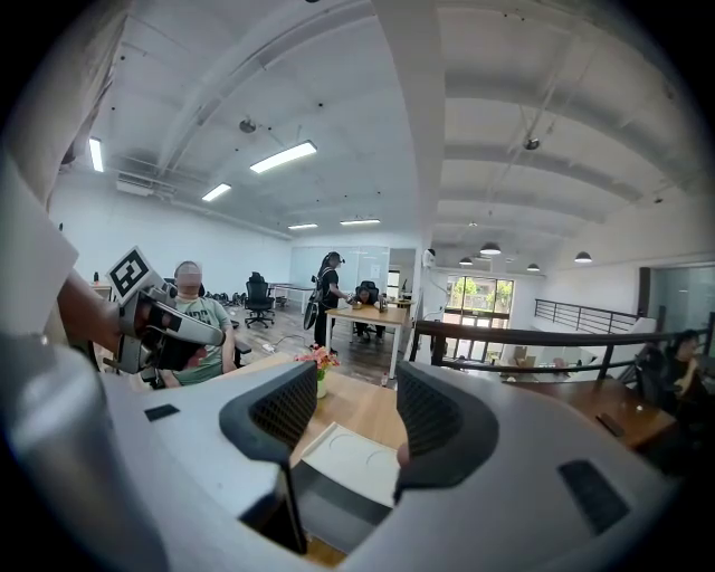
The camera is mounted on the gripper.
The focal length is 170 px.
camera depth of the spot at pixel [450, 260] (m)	6.24
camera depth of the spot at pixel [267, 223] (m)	5.32
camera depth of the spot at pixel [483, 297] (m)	5.48
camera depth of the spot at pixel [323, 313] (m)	2.43
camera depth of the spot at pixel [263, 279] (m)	3.83
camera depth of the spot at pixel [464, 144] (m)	2.18
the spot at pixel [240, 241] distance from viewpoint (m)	4.68
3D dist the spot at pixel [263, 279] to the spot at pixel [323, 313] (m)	2.38
